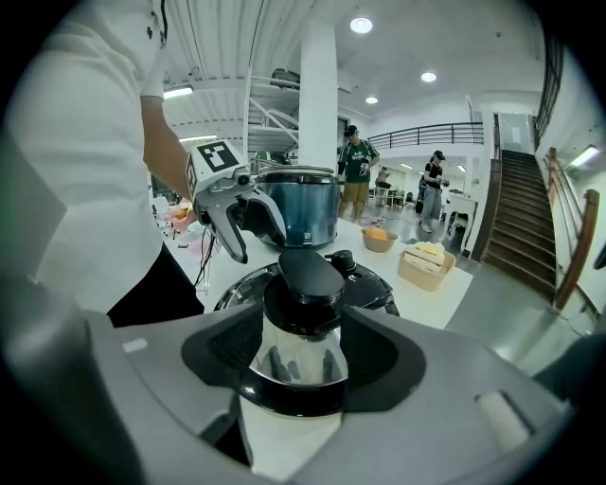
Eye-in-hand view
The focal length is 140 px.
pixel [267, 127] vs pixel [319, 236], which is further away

pixel [267, 127]

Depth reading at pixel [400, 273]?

0.287 meters

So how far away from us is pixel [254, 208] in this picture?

0.245 meters

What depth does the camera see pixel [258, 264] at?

0.339 meters

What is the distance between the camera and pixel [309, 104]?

0.878 meters

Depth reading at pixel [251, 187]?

0.232 meters

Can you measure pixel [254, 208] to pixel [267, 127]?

1.222 meters

